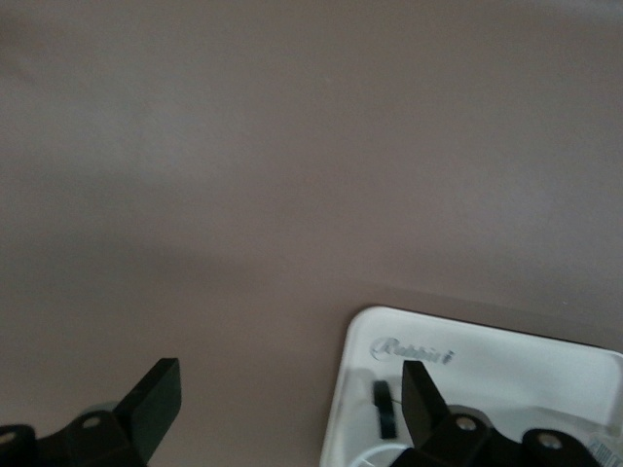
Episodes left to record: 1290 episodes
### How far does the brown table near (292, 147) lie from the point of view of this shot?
around 39.2 cm

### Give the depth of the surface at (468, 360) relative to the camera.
around 40.3 cm

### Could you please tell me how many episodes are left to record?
1290 episodes

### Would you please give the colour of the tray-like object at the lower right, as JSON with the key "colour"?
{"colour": "white"}

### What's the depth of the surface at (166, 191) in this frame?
around 40.2 cm

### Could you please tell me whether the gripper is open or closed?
It is open.

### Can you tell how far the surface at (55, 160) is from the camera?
around 40.4 cm

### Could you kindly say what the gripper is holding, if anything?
The gripper does not appear to be holding anything.

